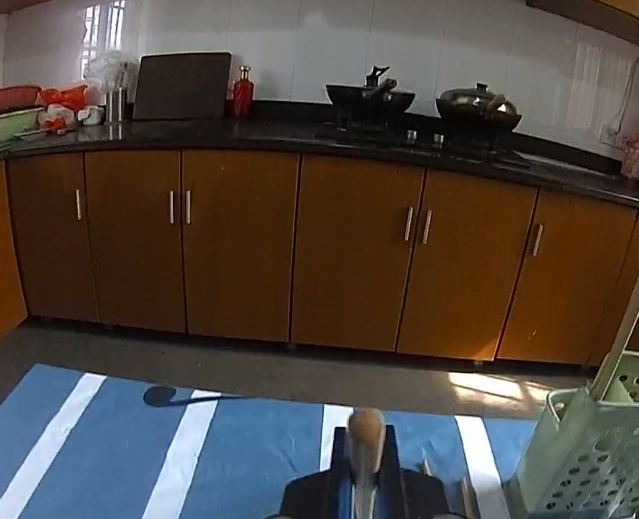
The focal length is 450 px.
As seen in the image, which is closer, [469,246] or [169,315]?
[469,246]

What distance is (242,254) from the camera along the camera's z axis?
147.4cm

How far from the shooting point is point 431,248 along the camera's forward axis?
1.42 m

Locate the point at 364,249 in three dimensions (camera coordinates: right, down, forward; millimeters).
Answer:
(144, -32, 1439)

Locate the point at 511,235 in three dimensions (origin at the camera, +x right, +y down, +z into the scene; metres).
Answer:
(0.626, -0.092, 1.379)

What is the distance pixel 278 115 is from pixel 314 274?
0.77m

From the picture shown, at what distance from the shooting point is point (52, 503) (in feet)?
0.89

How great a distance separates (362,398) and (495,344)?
54.6 centimetres

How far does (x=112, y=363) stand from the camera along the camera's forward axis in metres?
1.48

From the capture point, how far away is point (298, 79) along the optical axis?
5.891 feet

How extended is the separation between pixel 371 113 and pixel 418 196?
35.8cm

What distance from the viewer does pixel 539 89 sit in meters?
1.71

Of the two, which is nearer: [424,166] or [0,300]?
[424,166]

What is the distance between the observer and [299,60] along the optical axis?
1.77 meters

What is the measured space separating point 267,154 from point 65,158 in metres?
0.74

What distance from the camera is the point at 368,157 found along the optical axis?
52.38 inches

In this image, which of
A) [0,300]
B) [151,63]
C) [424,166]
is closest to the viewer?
[424,166]

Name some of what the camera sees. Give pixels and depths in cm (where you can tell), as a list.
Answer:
- pale green perforated holder [598,461]: 24.8 cm
- wooden handle [628,330]
- wooden chopstick [366,425]
